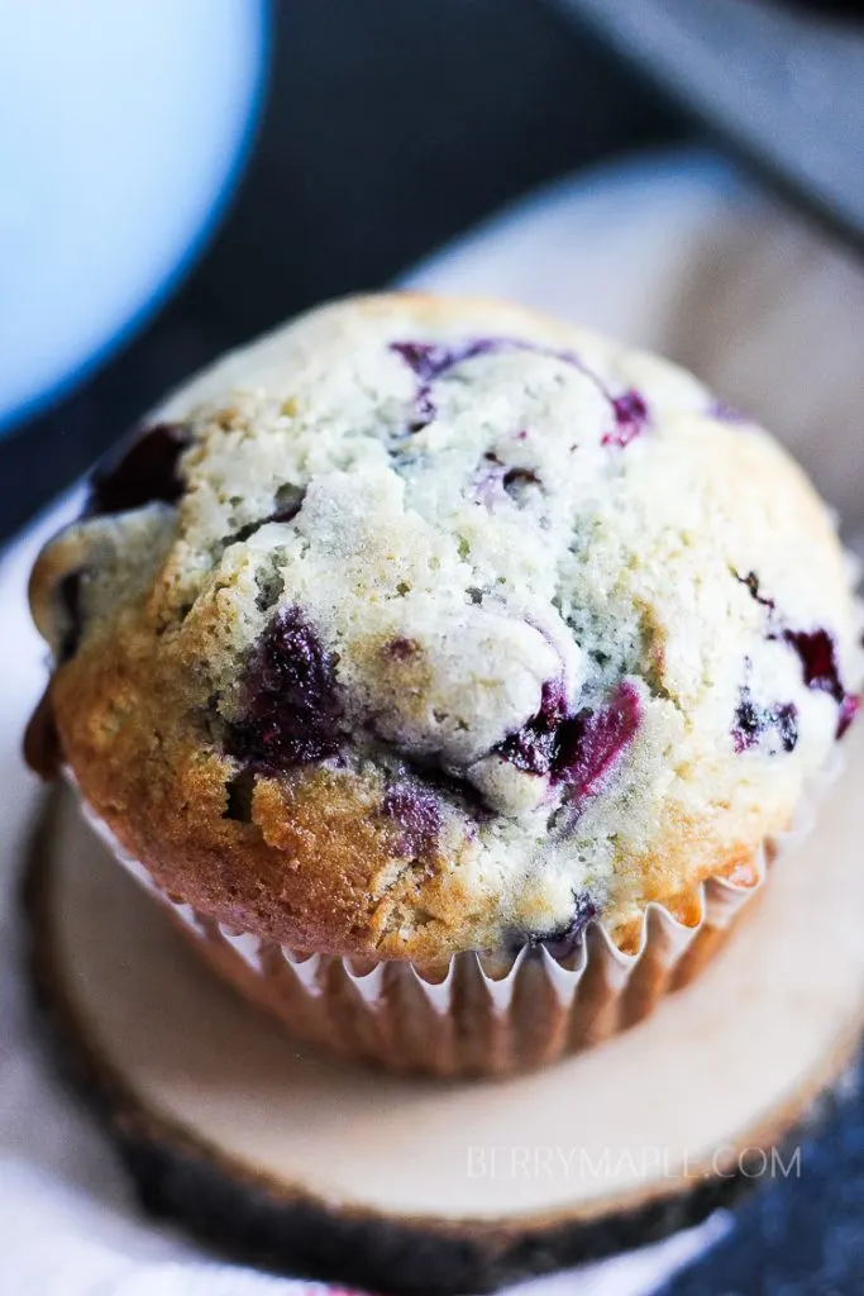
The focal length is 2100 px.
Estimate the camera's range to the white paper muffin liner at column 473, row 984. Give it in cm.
19.9 cm
